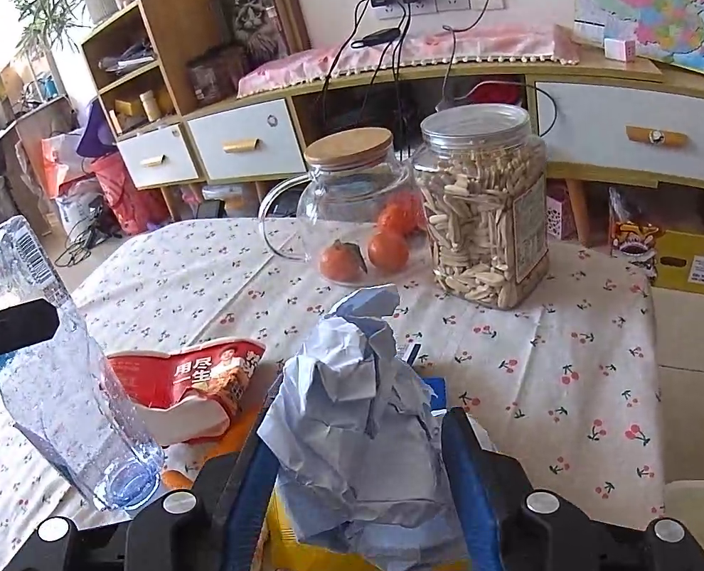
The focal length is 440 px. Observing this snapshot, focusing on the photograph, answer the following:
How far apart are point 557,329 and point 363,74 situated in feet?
2.479

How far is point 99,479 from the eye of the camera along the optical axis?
0.634 feet

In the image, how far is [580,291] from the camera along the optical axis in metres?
0.340

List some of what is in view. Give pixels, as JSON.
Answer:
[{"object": "yellow wrapper", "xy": [308, 553]}]

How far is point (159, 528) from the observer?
6.5cm

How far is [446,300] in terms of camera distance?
0.375 meters

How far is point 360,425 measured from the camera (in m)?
0.096

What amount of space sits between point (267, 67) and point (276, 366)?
0.988 m

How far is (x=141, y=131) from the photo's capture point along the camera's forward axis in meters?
1.244

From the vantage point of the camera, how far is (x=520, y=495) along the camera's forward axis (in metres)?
0.077

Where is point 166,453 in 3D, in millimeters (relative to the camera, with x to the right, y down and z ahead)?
(-149, 131, 309)

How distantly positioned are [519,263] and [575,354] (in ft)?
0.276

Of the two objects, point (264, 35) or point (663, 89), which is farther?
point (264, 35)

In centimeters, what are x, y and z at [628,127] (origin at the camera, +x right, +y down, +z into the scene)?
(50.7, -30.2, 65.6)

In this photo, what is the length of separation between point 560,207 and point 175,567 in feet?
3.270

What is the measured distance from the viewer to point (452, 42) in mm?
771

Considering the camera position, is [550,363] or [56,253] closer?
[550,363]

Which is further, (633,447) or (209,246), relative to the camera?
(209,246)
